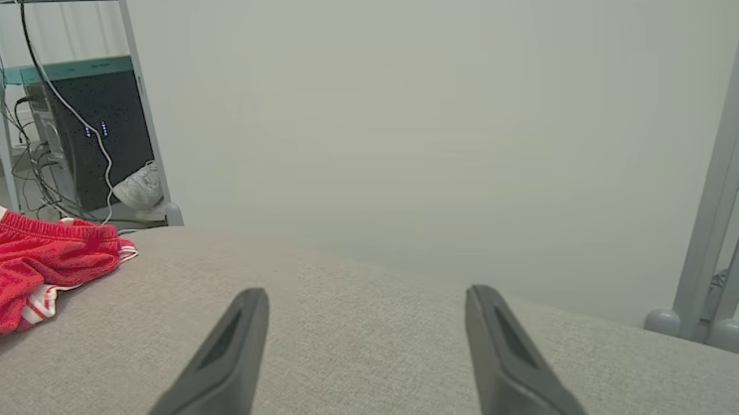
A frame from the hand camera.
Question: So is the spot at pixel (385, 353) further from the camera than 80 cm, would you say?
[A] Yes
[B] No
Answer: B

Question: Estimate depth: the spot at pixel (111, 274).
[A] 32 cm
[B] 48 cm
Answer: B

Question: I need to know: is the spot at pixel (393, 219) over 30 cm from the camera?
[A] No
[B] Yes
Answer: B

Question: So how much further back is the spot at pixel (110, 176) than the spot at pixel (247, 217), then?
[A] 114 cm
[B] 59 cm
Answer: B

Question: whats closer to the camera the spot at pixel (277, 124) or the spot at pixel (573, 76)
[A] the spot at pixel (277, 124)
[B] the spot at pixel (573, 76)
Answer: B

